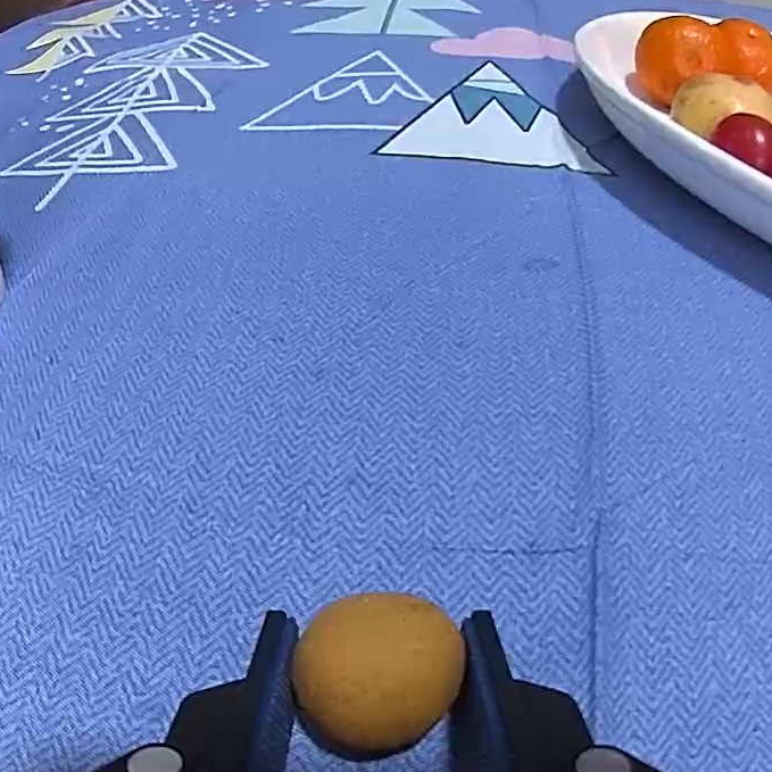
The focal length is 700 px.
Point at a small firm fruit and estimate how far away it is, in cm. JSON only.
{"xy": [378, 671], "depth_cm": 10.4}
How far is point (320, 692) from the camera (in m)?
0.107
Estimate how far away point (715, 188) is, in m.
0.190
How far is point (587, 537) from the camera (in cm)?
14.2
